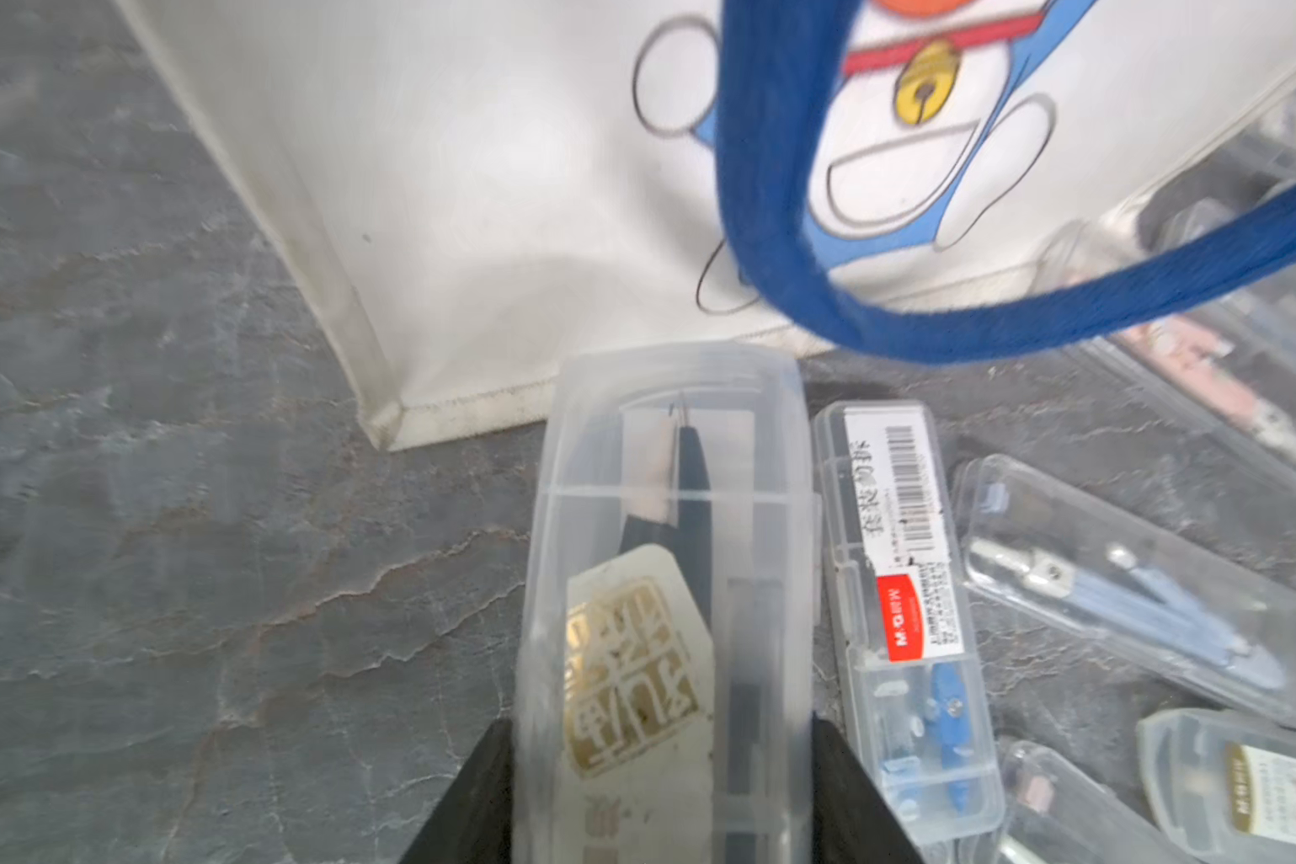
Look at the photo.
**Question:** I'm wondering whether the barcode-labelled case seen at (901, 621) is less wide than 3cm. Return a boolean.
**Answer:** False

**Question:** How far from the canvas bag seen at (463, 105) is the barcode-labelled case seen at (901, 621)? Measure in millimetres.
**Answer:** 173mm.

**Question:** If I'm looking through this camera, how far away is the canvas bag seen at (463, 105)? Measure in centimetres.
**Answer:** 10.2cm.

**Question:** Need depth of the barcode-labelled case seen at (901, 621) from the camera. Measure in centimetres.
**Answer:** 17.6cm.

